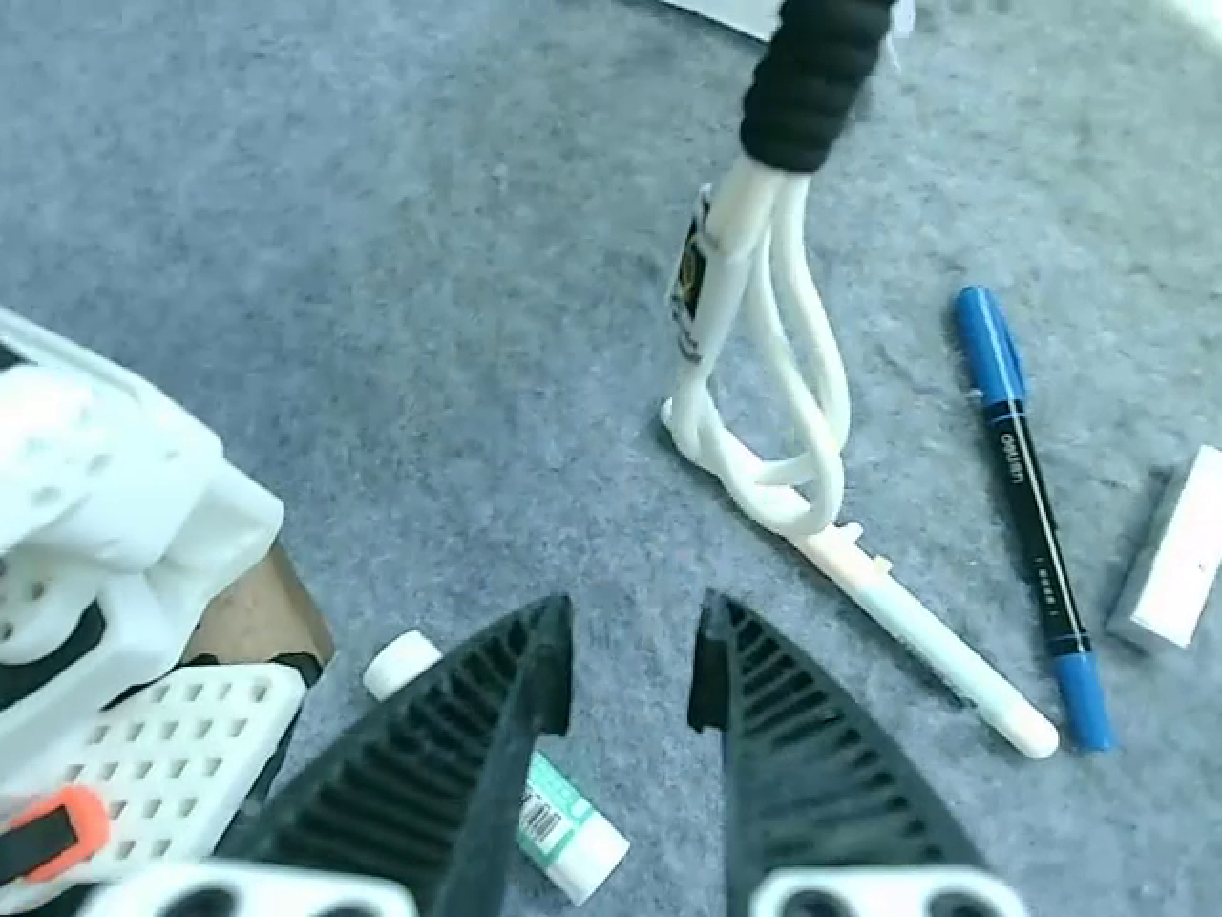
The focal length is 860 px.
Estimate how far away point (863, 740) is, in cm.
9.7
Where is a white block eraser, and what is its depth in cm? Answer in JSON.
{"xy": [1169, 554], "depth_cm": 23.4}
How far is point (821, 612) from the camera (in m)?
0.24
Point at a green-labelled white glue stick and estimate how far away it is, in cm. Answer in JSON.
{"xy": [569, 837], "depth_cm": 20.9}
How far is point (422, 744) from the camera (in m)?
0.10
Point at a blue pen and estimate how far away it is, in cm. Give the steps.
Pixel: (1022, 497)
Edge pixels: (973, 287), (1093, 750)
Size in pixels = sqrt((1093 - 973)^2 + (750 - 287)^2) = 478 px
Actual size ≈ 13.6 cm
Depth = focal length * actual size / size in pixels = 860 * 13.6 / 478 = 24.5 cm
